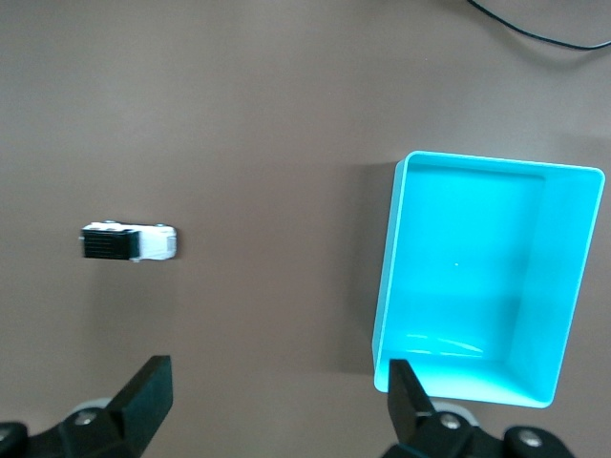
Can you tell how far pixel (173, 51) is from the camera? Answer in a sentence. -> Pixel (173, 51) sits about 52.3 centimeters away.
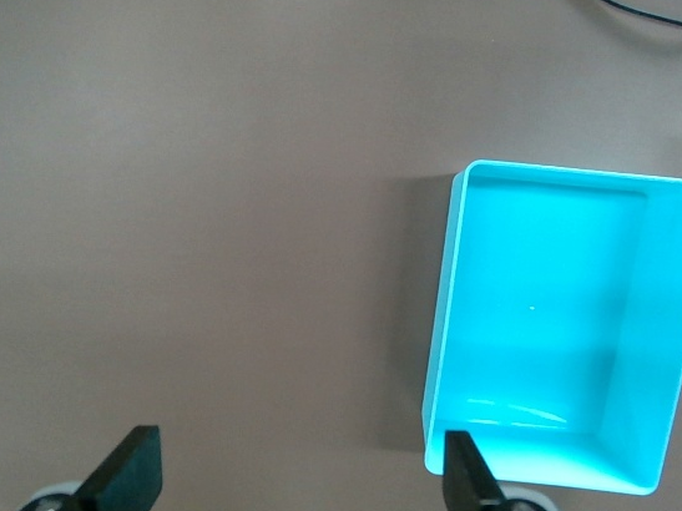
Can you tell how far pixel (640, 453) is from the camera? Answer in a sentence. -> Pixel (640, 453) sits about 51.9 centimeters away.
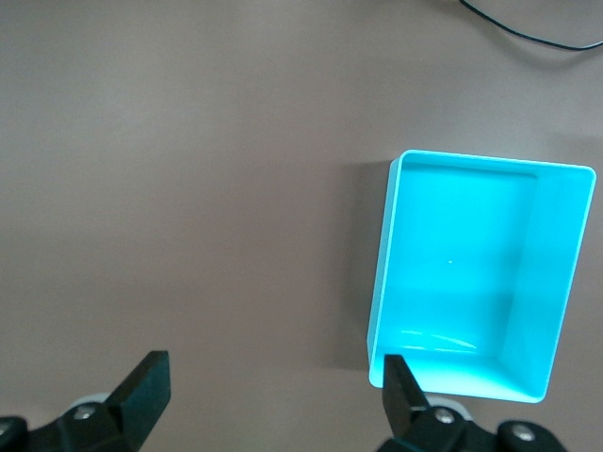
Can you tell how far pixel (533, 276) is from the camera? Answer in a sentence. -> Pixel (533, 276) sits about 53.4 centimeters away.
